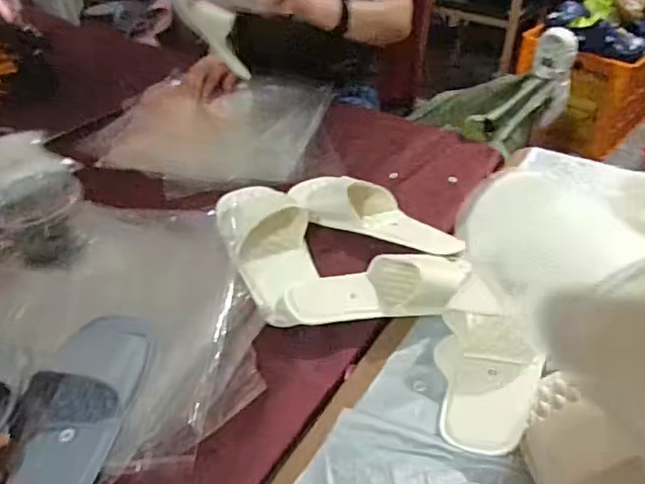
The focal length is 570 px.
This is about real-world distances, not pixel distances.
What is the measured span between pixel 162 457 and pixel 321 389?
0.575ft

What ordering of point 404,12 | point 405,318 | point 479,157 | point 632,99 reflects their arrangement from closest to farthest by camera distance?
point 405,318 → point 479,157 → point 404,12 → point 632,99

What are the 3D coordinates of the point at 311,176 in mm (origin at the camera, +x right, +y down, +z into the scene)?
(-17, -109, 943)

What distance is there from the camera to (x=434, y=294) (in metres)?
0.67

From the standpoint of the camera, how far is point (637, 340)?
40.2cm

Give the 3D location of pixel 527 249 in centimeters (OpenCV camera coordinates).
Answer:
(15.7, 0.6, 42.9)

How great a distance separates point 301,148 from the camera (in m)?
1.01

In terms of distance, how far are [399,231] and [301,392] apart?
1.019 ft

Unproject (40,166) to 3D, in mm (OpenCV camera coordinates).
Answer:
(-432, -116, 894)

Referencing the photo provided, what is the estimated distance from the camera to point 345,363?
666mm

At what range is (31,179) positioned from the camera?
0.80m

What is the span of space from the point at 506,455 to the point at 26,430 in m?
0.47

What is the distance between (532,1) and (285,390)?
216.8cm

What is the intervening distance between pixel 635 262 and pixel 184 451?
435 millimetres

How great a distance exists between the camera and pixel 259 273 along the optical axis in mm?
762

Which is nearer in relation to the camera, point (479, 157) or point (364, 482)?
point (364, 482)

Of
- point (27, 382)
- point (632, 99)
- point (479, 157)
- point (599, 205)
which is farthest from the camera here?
point (632, 99)

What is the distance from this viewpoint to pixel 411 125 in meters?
1.03

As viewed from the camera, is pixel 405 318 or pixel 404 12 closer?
pixel 405 318

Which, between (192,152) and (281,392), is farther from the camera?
(192,152)

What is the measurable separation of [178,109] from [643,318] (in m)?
0.95

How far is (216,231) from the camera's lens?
2.714 feet

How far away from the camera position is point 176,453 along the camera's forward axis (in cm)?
56.2
